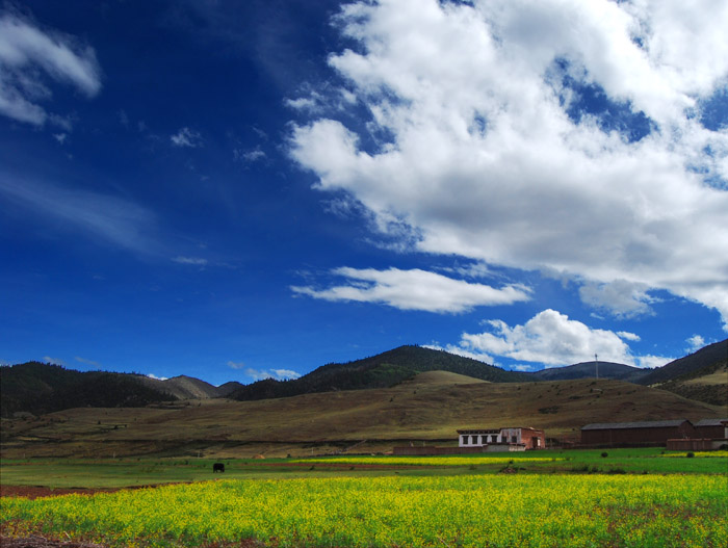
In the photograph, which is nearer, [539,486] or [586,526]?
[586,526]

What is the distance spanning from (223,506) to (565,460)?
4226 centimetres

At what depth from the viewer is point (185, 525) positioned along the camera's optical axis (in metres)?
20.3

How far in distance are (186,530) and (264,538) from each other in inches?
128

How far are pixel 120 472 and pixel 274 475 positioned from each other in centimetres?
1879

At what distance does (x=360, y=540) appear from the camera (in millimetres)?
17922

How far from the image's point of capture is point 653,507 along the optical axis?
83.7ft

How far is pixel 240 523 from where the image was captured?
66.6 feet

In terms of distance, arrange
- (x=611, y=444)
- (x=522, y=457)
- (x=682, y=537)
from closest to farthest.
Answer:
(x=682, y=537)
(x=522, y=457)
(x=611, y=444)

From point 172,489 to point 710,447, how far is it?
69510 mm

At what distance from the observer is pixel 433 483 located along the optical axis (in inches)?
1464

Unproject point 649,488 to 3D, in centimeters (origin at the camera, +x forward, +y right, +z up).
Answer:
(3161, 1512, -1134)

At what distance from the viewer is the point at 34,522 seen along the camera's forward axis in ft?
74.5

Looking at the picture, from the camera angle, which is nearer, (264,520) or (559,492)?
(264,520)

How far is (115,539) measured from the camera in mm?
18953

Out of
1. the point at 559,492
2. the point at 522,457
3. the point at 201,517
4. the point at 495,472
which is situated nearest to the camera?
the point at 201,517

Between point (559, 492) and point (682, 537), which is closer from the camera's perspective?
point (682, 537)

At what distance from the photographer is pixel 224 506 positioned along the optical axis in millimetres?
25672

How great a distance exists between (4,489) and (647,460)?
5300 centimetres

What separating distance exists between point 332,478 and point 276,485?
6497 mm

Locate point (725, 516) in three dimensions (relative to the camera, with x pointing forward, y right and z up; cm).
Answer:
(2242, 1357, -910)

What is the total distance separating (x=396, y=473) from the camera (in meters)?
49.1

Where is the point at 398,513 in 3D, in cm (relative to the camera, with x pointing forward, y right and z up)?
(2250, 131, -902)
